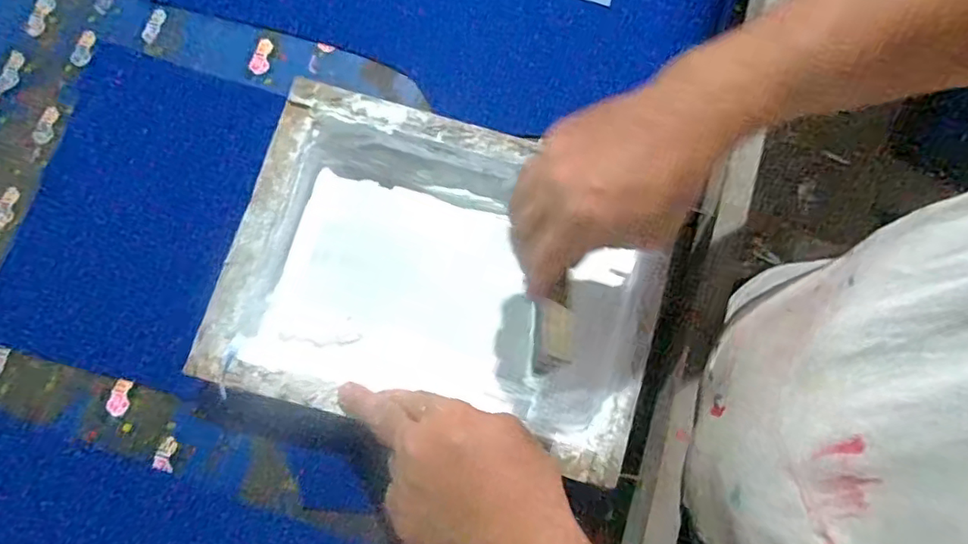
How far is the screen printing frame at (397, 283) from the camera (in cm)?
46.6
